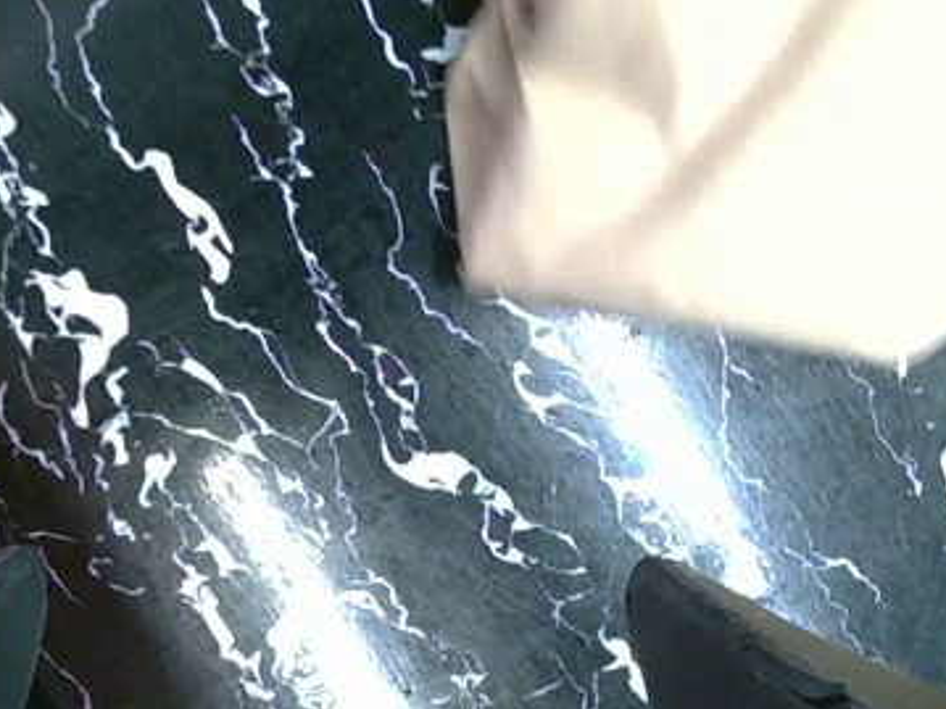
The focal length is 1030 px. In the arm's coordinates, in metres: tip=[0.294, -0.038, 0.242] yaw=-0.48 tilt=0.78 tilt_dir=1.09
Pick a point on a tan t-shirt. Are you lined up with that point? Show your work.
Tan t-shirt: at (762, 72)
Spot straight below the gripper: (345, 448)
Gap right in the picture ≈ 0.125 m
Gap up in the picture ≈ 0.119 m
Picture right, in the arm's axes = (cos(yaw), sin(yaw)) = (cos(-0.48), sin(-0.48)) = (0.887, -0.462)
Picture up, in the arm's axes = (-sin(yaw), cos(yaw)) = (0.462, 0.887)
Move = gap right × picture right + gap up × picture up = 0.125 × (0.887, -0.462) + 0.119 × (0.462, 0.887) = (0.166, 0.048) m
New position = tip + move = (0.294, -0.038) + (0.166, 0.048) = (0.460, 0.010) m
Distance to move = √(0.166² + 0.048²) = 0.173 m
Lined up (within 0.02 m)? 0.173 ≥ 0.02, so no
